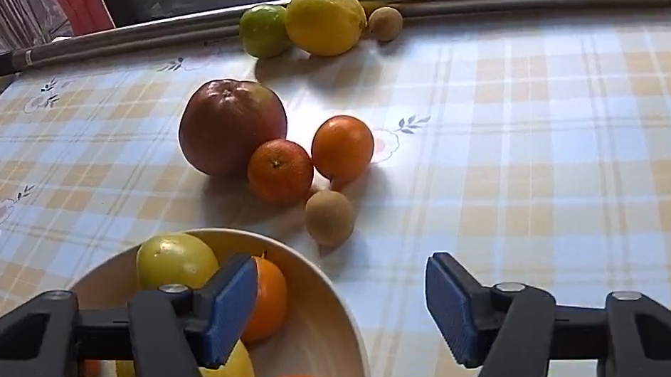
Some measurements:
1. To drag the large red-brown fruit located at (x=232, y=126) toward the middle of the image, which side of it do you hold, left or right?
Right
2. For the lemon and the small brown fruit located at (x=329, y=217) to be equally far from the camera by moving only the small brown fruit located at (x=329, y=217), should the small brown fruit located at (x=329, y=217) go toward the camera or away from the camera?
Away from the camera
